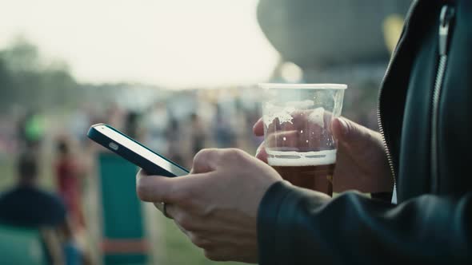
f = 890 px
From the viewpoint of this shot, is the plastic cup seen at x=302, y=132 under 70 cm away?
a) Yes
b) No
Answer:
b)
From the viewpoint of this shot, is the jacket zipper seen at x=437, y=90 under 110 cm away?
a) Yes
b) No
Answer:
a)
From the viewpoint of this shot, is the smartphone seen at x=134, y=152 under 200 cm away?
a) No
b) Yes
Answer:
b)
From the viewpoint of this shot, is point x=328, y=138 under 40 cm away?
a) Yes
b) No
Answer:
b)
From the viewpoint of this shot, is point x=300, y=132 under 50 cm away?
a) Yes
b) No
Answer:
b)
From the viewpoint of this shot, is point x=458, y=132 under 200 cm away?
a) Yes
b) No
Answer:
a)
